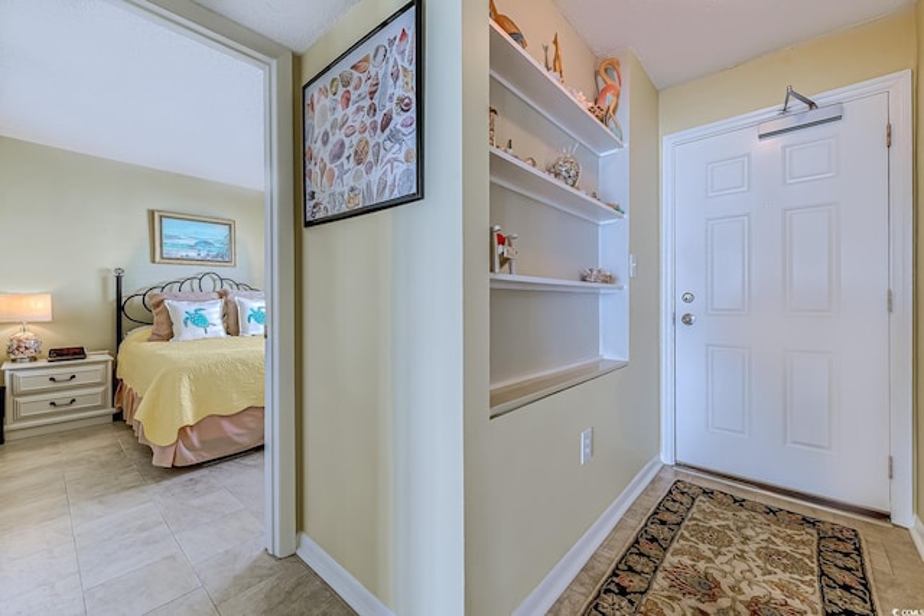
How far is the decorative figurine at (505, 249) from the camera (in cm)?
134.3
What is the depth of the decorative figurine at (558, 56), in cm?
162.5
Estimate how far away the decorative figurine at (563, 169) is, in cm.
167.6
